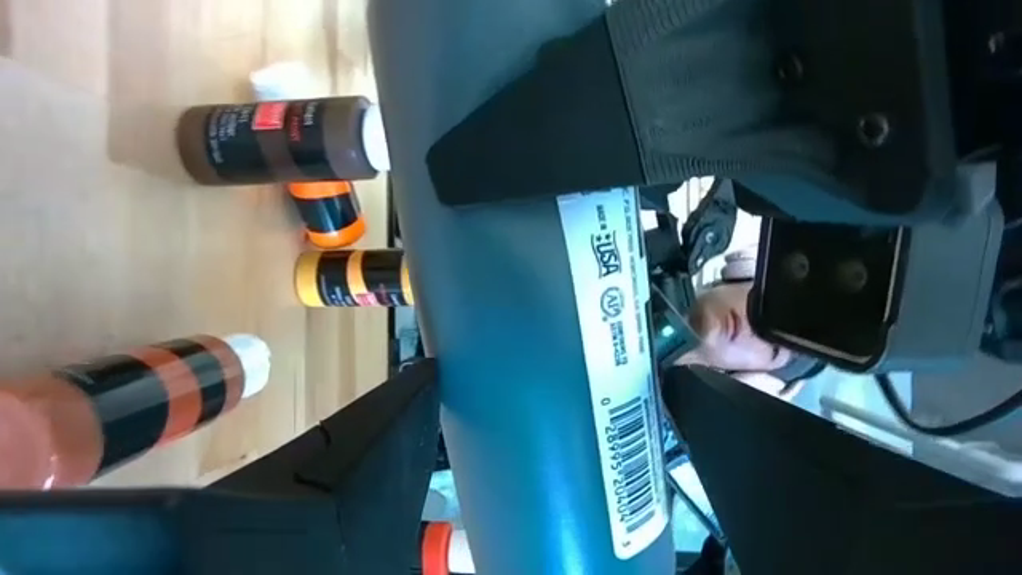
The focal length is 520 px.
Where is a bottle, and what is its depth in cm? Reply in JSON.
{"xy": [90, 414], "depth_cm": 14.2}
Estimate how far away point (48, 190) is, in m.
0.16
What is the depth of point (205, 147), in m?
0.21
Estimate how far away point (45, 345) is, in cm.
16.2
